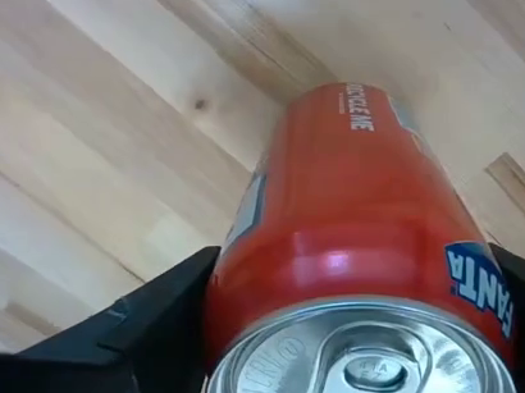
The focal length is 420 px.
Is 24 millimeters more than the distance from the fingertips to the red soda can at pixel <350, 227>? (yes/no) no
